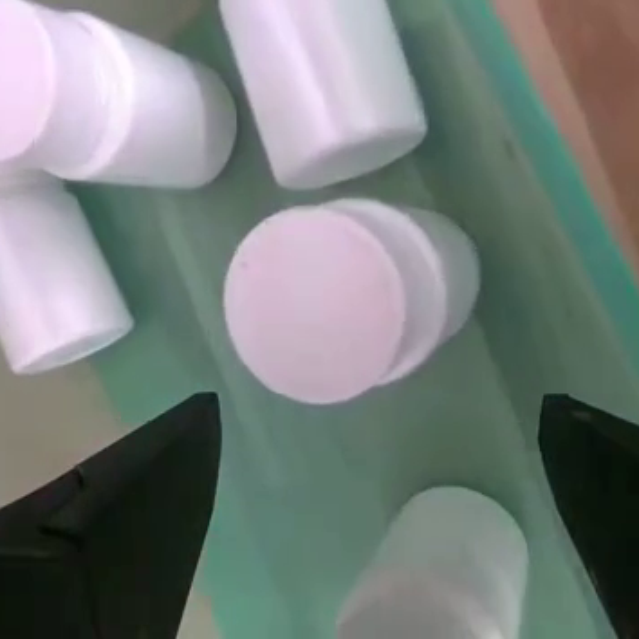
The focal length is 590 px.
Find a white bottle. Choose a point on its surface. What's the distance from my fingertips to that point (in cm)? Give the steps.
Where the fingertips would meet: at (391, 414), depth ≈ 10.9 cm
White bottle: at (329, 85), depth ≈ 13.0 cm
Ahead = object depth − fingertip depth = 13.0 − 10.9 = 2.1 cm
Right of the fingertips ≈ -1.2 cm
Down from the fingertips ≈ -6.9 cm
Straight-line distance = √(ahead² + right² + down²) = √(2.1² + (-1.2)² + (-6.9)²) = 7.3 cm
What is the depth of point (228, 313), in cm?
10.8
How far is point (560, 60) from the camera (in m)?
0.146
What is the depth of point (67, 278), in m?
0.179
